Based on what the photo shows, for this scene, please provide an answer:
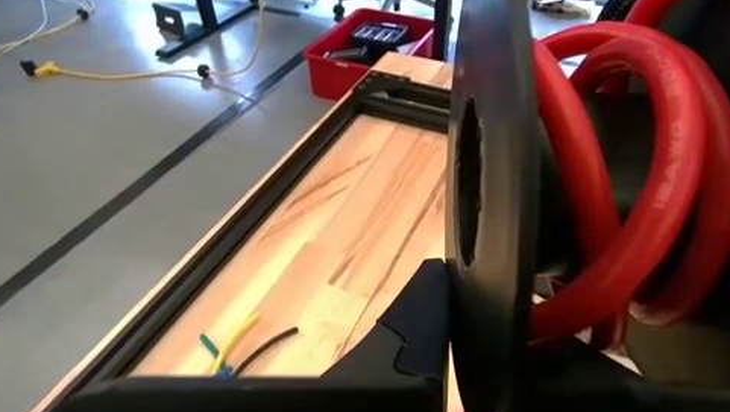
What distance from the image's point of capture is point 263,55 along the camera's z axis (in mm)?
2613

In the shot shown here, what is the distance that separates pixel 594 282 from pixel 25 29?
3.660m

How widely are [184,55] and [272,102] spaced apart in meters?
0.724

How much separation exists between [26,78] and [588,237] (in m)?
3.054

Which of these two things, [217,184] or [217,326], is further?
[217,184]

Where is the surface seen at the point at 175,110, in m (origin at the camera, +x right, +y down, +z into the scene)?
(-0.846, -0.429, 2.248)

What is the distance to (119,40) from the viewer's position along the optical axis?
2.801 meters

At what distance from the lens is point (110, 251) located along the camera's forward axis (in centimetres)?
163.9

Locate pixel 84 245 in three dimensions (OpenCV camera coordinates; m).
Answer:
(-0.918, 0.129, 1.663)

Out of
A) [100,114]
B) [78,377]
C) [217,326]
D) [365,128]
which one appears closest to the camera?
[78,377]

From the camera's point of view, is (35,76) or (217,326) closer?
(217,326)

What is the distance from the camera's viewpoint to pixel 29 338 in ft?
4.641

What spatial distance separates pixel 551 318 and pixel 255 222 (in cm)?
45.6

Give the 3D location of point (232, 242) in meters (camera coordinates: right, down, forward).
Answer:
(-0.125, 0.035, 0.479)

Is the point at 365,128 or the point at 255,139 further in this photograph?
the point at 255,139

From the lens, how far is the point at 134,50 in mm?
2699

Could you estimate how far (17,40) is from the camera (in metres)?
2.847

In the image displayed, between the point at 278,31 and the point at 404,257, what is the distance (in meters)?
2.640

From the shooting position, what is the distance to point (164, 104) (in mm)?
2295

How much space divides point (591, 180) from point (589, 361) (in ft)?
0.084

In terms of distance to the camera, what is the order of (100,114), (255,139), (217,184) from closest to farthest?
1. (217,184)
2. (255,139)
3. (100,114)

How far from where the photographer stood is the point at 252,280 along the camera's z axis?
455 mm

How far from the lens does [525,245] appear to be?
5.7cm
